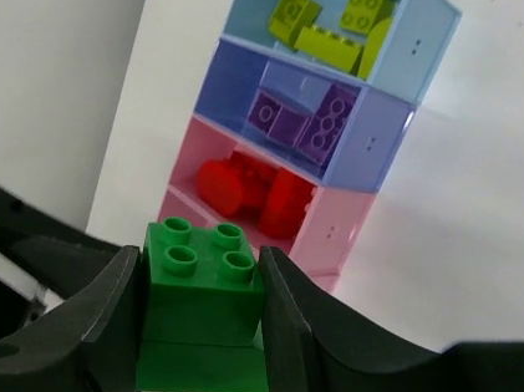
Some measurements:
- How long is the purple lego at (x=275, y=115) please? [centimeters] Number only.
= 5.0
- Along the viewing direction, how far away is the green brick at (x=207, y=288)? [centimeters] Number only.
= 12.3
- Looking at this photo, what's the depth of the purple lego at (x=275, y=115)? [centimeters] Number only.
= 42.5
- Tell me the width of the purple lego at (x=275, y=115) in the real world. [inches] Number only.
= 1.4
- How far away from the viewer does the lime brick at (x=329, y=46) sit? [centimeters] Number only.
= 39.8
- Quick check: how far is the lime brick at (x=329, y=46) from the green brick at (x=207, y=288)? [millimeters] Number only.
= 322
